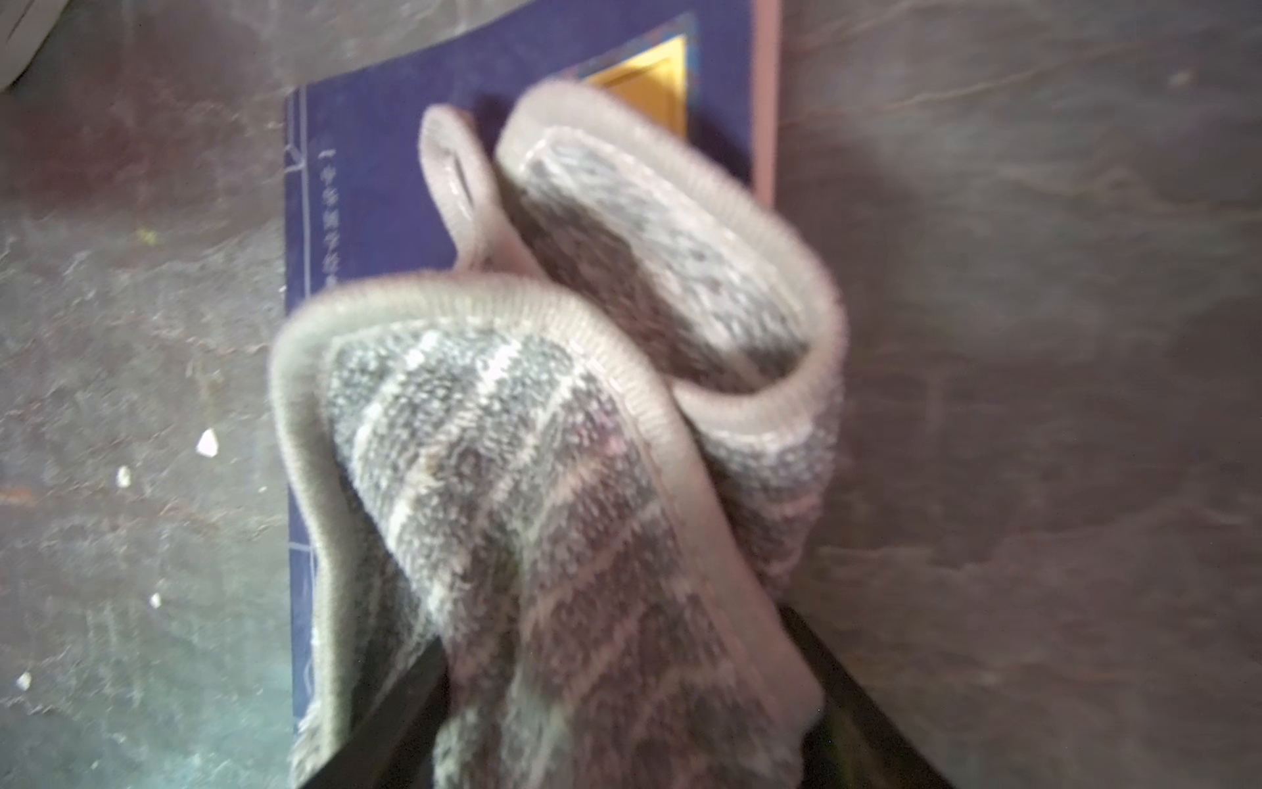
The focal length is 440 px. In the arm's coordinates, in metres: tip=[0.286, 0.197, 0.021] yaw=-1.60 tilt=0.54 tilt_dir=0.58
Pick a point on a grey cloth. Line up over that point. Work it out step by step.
Grey cloth: pixel (497, 412)
Where the gripper would land: (641, 615)
Offset right in the picture: about -0.011 m
Offset up in the picture: about 0.048 m
Picture right, in the arm's axes = (cos(yaw), sin(yaw)) = (cos(-1.60), sin(-1.60)) = (-0.029, -1.000)
Picture up, in the arm's axes = (-sin(yaw), cos(yaw)) = (1.000, -0.029)
Move = offset right * picture right + offset up * picture up = -0.011 * (-0.029, -1.000) + 0.048 * (1.000, -0.029) = (0.048, 0.010) m
Target = tip + move = (0.286, 0.197) + (0.048, 0.010) = (0.334, 0.207) m
Length of the move = sqrt(0.048^2 + 0.010^2) = 0.049 m
Already lined up (within 0.02 m)? 0.049 >= 0.02, so no
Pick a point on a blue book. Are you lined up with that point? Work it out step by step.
Blue book: pixel (685, 58)
Where the gripper would land: (641, 615)
Offset right in the picture: about 0.014 m
Offset up in the picture: about 0.104 m
Picture right, in the arm's axes = (cos(yaw), sin(yaw)) = (cos(-1.60), sin(-1.60)) = (-0.029, -1.000)
Picture up, in the arm's axes = (-sin(yaw), cos(yaw)) = (1.000, -0.029)
Move = offset right * picture right + offset up * picture up = 0.014 * (-0.029, -1.000) + 0.104 * (1.000, -0.029) = (0.104, -0.017) m
Target = tip + move = (0.286, 0.197) + (0.104, -0.017) = (0.390, 0.180) m
Length of the move = sqrt(0.104^2 + (-0.017)^2) = 0.105 m
Lined up (within 0.02 m)? 0.105 >= 0.02, so no
